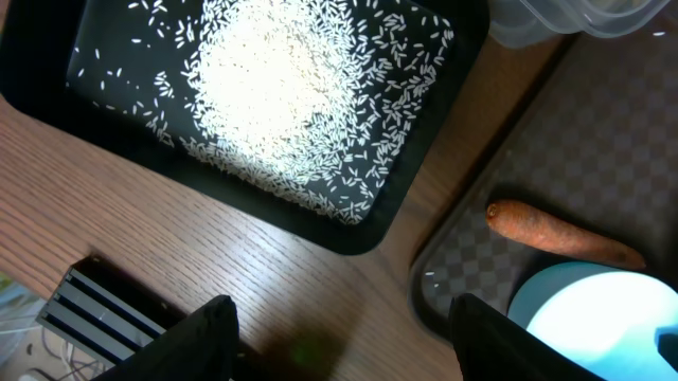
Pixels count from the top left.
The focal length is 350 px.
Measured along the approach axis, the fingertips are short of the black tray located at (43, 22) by 18.0 cm.
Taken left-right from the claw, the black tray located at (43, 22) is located 19.7 cm to the left.
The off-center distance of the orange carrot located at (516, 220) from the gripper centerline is 12.2 cm to the right.
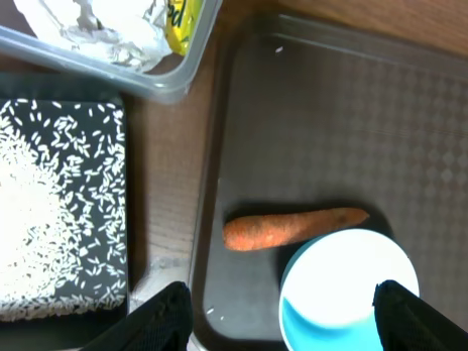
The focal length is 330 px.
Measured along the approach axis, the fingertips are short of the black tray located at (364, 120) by 23.5 cm.
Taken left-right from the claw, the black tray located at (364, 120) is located 7.9 cm to the right.
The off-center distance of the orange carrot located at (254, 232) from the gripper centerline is 2.1 cm to the left.
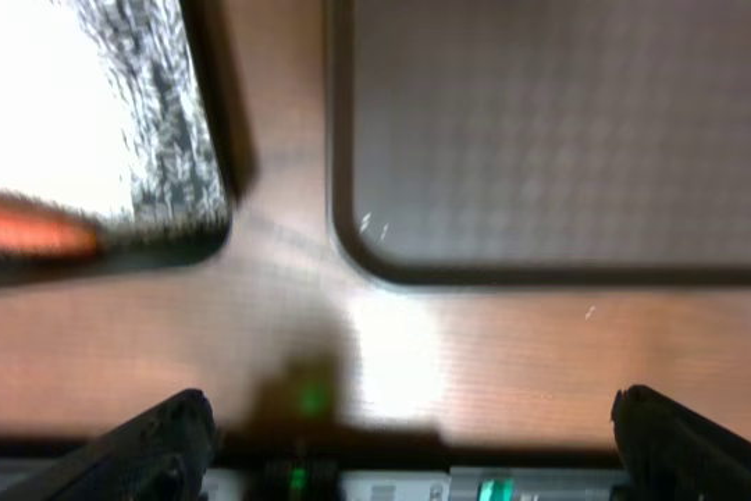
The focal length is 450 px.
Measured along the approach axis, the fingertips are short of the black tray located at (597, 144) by 19.2 cm.
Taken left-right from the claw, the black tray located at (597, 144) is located 10.8 cm to the right.
